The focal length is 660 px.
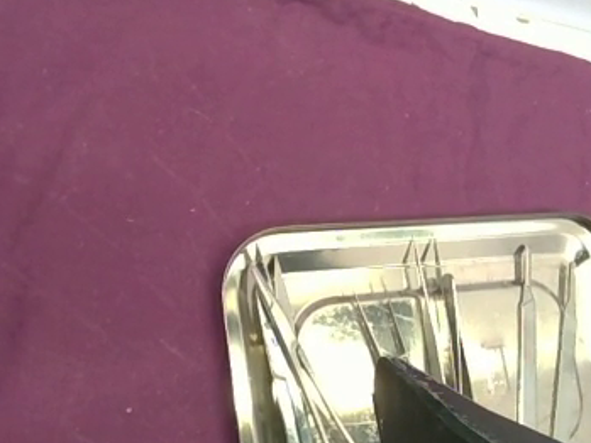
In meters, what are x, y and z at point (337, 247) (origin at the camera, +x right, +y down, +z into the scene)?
(0.021, 0.014, 0.347)

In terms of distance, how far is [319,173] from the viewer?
355mm

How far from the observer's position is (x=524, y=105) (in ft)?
1.389

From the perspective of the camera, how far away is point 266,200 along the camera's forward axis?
1.113ft

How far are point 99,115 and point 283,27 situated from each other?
0.117 meters

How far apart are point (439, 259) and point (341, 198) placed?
65mm

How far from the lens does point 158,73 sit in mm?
334

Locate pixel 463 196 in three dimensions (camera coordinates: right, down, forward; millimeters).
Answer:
(94, -13, 388)

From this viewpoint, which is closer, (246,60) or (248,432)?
(248,432)

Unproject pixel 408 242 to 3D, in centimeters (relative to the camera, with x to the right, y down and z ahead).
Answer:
(6.0, 1.2, 36.5)

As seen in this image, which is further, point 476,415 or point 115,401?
point 115,401

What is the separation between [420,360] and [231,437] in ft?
0.360

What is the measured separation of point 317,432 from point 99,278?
0.419 feet

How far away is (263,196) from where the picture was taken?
1.112ft

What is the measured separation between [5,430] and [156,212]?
120 mm

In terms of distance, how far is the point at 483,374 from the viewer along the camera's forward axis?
1.189 ft

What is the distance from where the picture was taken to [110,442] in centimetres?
27.9

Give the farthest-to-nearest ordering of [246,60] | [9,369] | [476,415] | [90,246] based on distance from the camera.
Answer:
[246,60] → [90,246] → [9,369] → [476,415]

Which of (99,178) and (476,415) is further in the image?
(99,178)

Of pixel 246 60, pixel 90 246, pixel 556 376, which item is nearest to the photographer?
pixel 90 246

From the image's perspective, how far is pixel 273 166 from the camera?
13.61 inches

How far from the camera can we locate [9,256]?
0.282 metres

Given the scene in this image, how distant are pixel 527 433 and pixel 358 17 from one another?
1.066 feet
